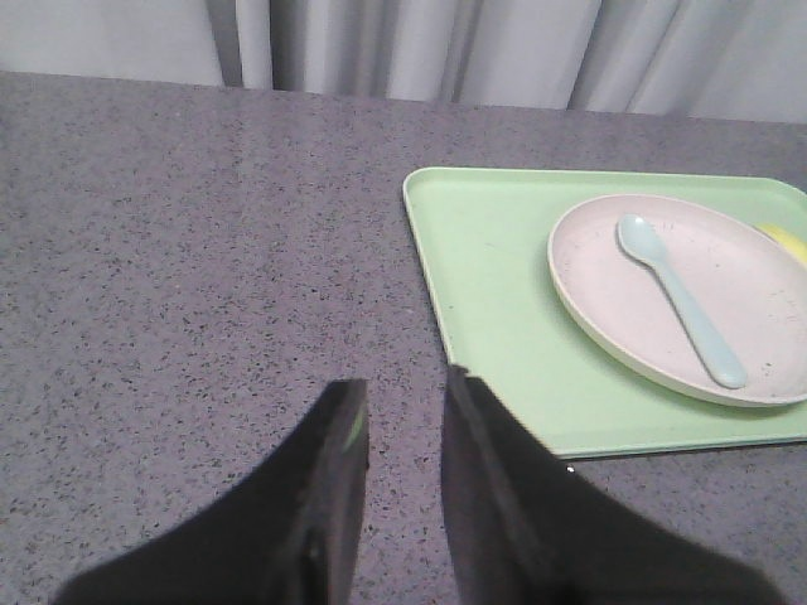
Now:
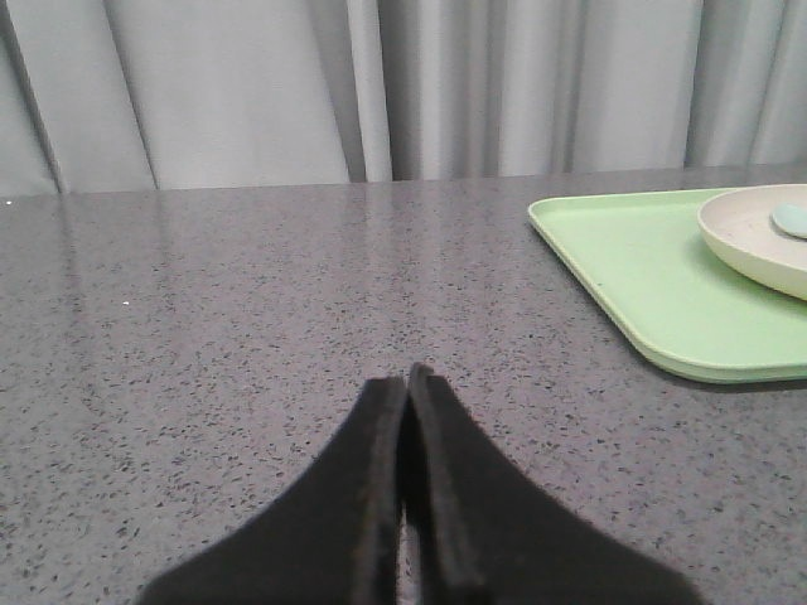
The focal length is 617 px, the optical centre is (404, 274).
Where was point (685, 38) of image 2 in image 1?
out of view
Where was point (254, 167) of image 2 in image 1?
[109, 53]
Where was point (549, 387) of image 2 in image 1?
[382, 452]
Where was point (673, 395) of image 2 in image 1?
hidden
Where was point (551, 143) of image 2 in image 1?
[445, 66]
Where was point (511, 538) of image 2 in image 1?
on the gripper
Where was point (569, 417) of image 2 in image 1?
[392, 493]
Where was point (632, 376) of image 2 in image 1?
hidden
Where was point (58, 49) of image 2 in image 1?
out of view
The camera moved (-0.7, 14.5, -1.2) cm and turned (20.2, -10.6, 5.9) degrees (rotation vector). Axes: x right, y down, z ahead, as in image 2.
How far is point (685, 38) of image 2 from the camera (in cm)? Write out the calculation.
Match in image 1: out of view, so can't triangulate
Depth by eye ≈ 60.0 cm
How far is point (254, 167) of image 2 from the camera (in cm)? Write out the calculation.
Match in image 1: (109, 53)
Lens distortion: small
Corrected for the turn = (109, 53) rotated by (-20.2, 10.6, -5.9) degrees = (243, 308)
Parallax in y = 308 − 167 = 141 px
Pixels from centre = 308 − 274 = 34 px
Depth = (focal length × move down − pixels from centre × move ahead) / parallax = (617 × 14.5 − 34 × (-1.2)) / 141 = (8946.5 − (-40.8)) / 141 = 8987.3 / 141 = 63.7 cm
